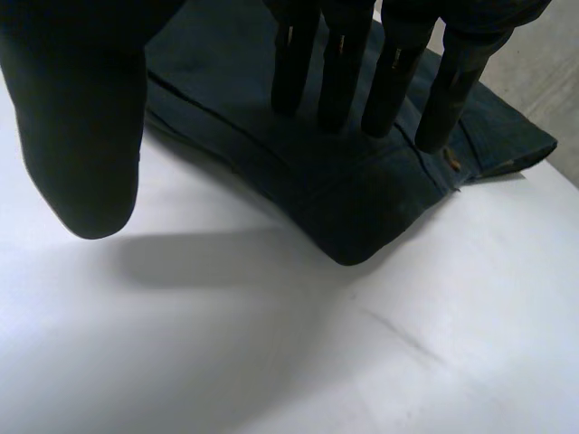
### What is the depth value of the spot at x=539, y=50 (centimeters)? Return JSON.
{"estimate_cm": 54.1}

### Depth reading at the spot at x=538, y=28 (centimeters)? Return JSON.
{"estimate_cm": 54.0}

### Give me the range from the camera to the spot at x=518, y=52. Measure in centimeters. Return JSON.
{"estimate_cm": 56.4}

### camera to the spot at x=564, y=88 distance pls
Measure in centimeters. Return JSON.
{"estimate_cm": 51.9}

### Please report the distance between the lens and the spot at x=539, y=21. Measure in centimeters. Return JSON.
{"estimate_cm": 53.9}

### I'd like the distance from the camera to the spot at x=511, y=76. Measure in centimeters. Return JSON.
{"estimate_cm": 57.4}

